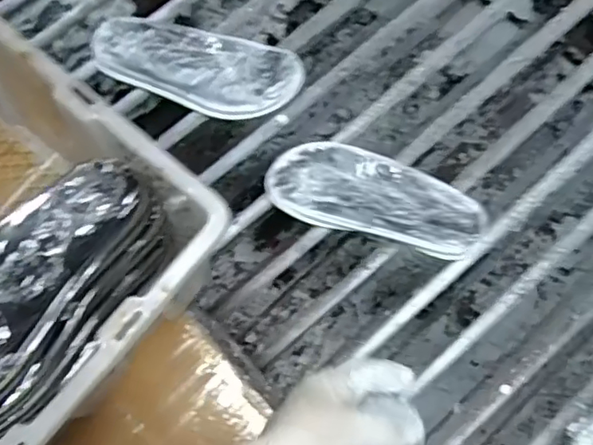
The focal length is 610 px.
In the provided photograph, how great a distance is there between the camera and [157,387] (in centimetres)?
57.5

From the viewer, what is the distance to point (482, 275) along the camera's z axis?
1067 mm

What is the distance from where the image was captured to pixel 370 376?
1.493ft

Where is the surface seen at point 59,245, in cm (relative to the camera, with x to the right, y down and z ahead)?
(-17.8, 1.9, 46.0)

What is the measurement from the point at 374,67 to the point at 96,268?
36.20 inches

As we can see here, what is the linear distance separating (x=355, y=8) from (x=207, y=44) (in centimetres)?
60.4

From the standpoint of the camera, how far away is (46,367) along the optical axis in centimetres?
44.2

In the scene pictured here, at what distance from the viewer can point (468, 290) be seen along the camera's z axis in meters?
1.06

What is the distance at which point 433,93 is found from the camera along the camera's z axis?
4.121 ft

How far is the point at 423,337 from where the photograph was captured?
102.4cm

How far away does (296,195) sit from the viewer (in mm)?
689

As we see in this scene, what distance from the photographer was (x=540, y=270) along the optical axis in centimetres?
69.3

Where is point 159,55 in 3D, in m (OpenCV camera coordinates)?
(-0.157, -0.185, 0.741)

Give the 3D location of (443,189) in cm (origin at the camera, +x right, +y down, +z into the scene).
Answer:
(16.0, -3.2, 69.0)
